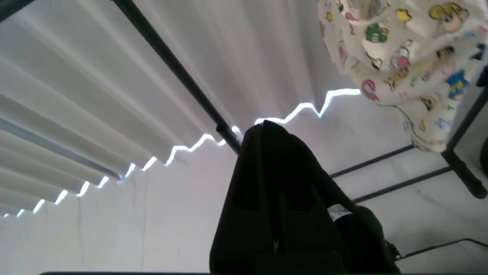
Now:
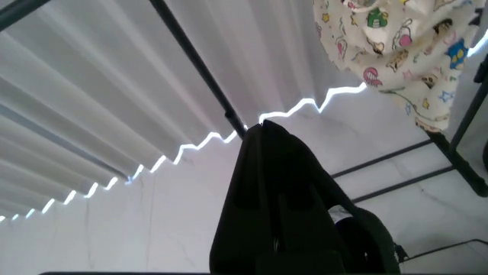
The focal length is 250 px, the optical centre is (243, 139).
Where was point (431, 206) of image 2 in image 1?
[428, 208]
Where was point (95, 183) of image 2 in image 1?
[87, 182]
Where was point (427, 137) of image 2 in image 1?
hidden
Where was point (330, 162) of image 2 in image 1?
[329, 162]
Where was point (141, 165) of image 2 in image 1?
[132, 164]
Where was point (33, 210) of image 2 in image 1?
[23, 210]
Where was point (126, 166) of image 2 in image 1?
[117, 165]
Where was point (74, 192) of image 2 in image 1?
[65, 192]
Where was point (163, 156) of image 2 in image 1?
[154, 158]
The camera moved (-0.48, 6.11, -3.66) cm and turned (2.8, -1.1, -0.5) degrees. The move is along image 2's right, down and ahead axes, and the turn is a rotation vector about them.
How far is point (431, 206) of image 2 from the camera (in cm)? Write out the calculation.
Same point in image 1: (428, 208)
Lens distortion: small
With the camera's turn undone = (428, 208) rotated by (-2.8, 1.1, 0.5) degrees = (438, 224)
Disparity in y = 224 - 206 = 18 px
Pixels from centre = 224 - 139 = 85 px
Depth = (focal length × move down - pixels from centre × move ahead) / disparity = (250 × 6.11 - 85 × (-3.66)) / 18 = (1527.5 - (-311.1)) / 18 = 1838.6 / 18 = 102.1 cm
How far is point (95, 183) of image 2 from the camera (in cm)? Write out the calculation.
Same point in image 1: (87, 182)
Lens distortion: small
With the camera's turn undone = (87, 182) rotated by (-2.8, 1.1, 0.5) degrees = (92, 193)
Disparity in y = 193 - 183 = 10 px
Pixels from centre = 193 - 139 = 54 px
Depth = (focal length × move down - pixels from centre × move ahead) / disparity = (250 × 6.11 - 54 × (-3.66)) / 10 = (1527.5 - (-197.64)) / 10 = 1725.14 / 10 = 172.5 cm
